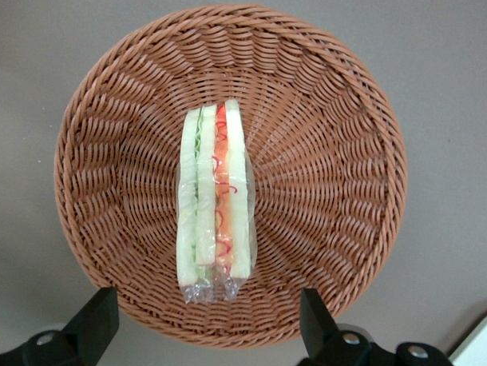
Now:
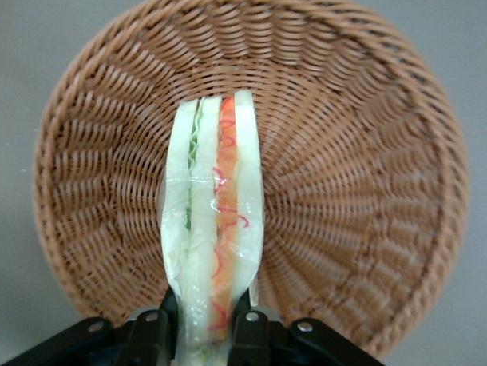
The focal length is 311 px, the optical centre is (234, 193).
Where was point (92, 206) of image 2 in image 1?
[102, 191]
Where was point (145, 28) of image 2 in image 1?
[151, 44]
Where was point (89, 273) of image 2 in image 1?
[101, 248]
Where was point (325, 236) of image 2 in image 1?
[299, 214]
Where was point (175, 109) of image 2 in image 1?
[173, 109]
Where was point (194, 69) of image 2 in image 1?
[189, 75]
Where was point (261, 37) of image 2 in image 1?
[244, 51]
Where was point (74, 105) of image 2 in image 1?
[91, 105]
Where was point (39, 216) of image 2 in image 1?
[59, 198]
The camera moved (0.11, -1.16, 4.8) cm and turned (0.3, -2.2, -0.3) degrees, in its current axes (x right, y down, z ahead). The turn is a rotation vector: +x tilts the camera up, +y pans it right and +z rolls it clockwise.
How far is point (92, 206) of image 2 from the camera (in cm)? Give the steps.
Match in image 1: (102, 191)
Lens distortion: small
Without the rotation = (102, 191) rotated by (-0.3, 2.2, 0.3) degrees = (116, 192)
Disparity in x = 116 − 92 = 24 px
Pixels from centre = 116 − 234 = -118 px
Depth = (focal length × move right − pixels from centre × move ahead) / disparity = (311 × 0.11 − (-118) × 4.8) / 24 = (34.21 − (-566.4)) / 24 = 600.61 / 24 = 25.0 cm
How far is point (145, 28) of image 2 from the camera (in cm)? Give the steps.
Match in image 1: (151, 44)
Lens distortion: small
Without the rotation = (151, 44) rotated by (-0.3, 2.2, 0.3) degrees = (165, 47)
Disparity in x = 165 − 145 = 20 px
Pixels from centre = 165 − 234 = -69 px
Depth = (focal length × move right − pixels from centre × move ahead) / disparity = (311 × 0.11 − (-69) × 4.8) / 20 = (34.21 − (-331.2)) / 20 = 365.41 / 20 = 18.3 cm
